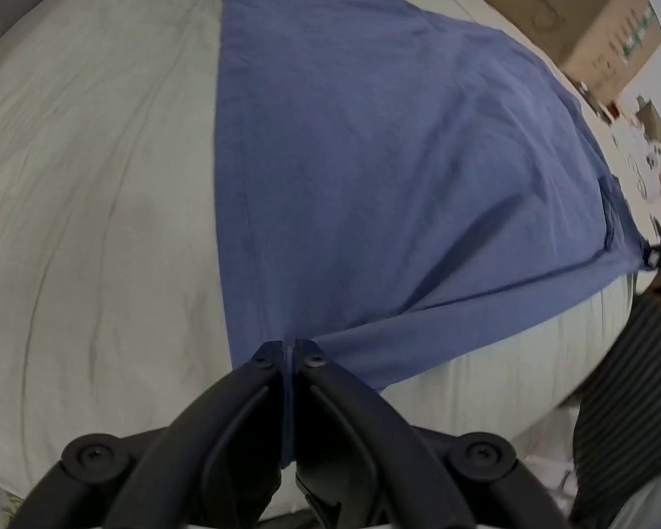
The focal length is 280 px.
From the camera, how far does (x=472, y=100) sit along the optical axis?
22.2 cm

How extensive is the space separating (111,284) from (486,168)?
27.1 centimetres

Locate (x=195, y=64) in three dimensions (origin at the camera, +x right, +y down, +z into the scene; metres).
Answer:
(-0.107, -0.165, 0.168)

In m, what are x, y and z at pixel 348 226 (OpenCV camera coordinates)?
(0.010, -0.022, 0.157)

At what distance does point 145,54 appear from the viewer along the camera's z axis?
161 millimetres

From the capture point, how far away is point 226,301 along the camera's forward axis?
0.130 meters

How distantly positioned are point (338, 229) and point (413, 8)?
1.273 ft

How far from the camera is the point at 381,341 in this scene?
0.139m

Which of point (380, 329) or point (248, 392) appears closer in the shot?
point (248, 392)

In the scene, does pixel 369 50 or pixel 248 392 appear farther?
pixel 369 50

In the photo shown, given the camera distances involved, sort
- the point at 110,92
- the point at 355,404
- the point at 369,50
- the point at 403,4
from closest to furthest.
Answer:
the point at 355,404 → the point at 110,92 → the point at 369,50 → the point at 403,4

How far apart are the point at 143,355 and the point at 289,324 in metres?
0.076

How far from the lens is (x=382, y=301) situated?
5.92 inches

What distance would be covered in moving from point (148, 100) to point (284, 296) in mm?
177

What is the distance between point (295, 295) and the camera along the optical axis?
0.140 m

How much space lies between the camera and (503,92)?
0.241 metres

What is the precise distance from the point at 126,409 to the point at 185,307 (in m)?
0.064

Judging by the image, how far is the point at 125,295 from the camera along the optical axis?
11.7 centimetres

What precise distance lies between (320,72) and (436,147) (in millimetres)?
111

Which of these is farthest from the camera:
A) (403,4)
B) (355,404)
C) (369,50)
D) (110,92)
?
(403,4)

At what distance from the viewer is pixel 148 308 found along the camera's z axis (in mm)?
118

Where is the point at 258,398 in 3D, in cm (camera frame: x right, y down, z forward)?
(-2.0, 4.1, 7.6)

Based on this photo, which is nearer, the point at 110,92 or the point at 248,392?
the point at 248,392
